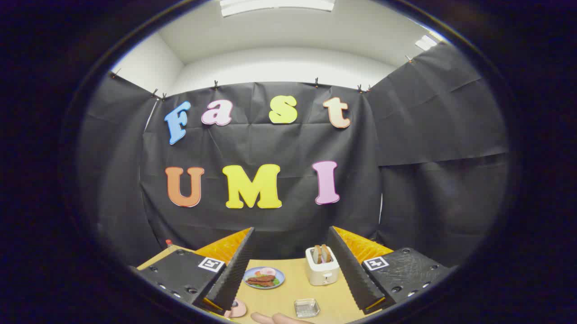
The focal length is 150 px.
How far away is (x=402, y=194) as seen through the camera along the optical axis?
60.3cm

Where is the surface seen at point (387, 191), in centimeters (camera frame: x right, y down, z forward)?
(60.7, 20.3, 72.4)

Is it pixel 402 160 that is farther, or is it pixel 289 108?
pixel 289 108

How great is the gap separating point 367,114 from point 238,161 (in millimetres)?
938

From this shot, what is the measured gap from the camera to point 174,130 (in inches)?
31.37

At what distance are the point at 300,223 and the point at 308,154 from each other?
481mm

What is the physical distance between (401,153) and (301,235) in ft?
2.652

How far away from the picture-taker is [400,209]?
23.47 inches

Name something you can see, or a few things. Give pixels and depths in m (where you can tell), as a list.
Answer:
- table (288,297)
- black cloth wall (270,143): 0.871 m

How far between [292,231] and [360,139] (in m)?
0.797

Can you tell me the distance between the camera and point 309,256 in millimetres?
491

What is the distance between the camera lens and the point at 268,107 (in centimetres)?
91.3

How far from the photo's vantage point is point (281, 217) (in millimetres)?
801

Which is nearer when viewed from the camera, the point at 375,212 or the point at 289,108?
the point at 375,212

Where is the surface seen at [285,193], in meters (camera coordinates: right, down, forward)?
(-0.018, 0.214, 0.833)

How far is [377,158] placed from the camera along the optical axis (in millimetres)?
821

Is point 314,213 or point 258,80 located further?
point 258,80

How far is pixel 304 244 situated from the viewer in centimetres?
78.2
